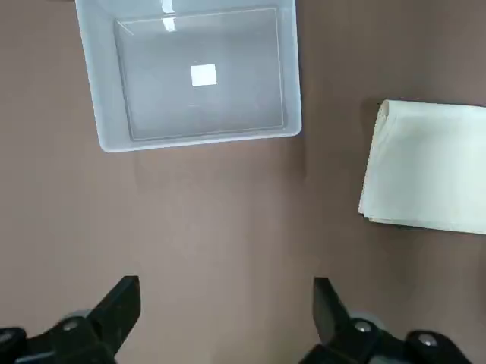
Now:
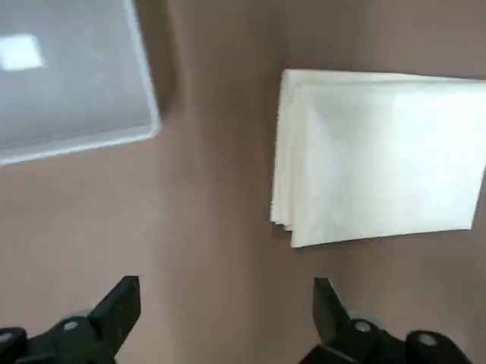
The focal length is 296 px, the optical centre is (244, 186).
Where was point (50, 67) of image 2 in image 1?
[222, 85]
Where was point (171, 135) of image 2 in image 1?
[293, 138]
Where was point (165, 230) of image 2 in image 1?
[278, 208]
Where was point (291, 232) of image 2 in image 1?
[372, 222]
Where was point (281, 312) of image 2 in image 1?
[356, 289]
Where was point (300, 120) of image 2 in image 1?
[391, 135]
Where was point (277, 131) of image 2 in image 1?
[371, 142]
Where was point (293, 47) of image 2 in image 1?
[390, 82]
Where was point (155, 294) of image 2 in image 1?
[262, 256]
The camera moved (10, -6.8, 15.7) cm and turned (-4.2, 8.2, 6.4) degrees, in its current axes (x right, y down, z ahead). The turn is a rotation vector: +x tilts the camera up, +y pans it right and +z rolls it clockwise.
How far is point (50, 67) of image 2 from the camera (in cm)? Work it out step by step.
In image 1: (222, 85)
Lens distortion: small
With the camera's turn undone = (222, 85) rotated by (4.2, -8.2, -6.4) degrees = (164, 63)
Shift in x = 164 - 50 = 114 px
Pixels from centre = 164 - 244 = -80 px
Depth = (focal length * move right - pixels from centre * move ahead) / shift = (296 * 10 - (-80) * 15.7) / 114 = (2960 - (-1256)) / 114 = 4216 / 114 = 37.0 cm
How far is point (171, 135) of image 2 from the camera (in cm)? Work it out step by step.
In image 1: (293, 138)
Lens distortion: small
With the camera's turn undone = (293, 138) rotated by (4.2, -8.2, -6.4) degrees = (244, 113)
Shift in x = 244 - 171 = 73 px
Pixels from centre = 244 - 244 = 0 px
Depth = (focal length * move right - pixels from centre * move ahead) / shift = (296 * 10 - 0 * 15.7) / 73 = (2960 - 0) / 73 = 2960 / 73 = 40.5 cm
